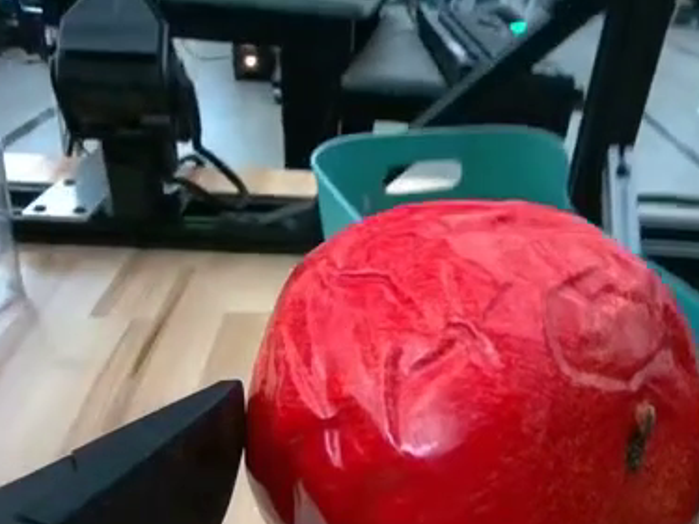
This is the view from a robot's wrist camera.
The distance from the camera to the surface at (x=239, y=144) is 3077 mm.
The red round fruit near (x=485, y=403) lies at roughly 74 mm from the camera.
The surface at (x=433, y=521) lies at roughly 73 mm from the camera.
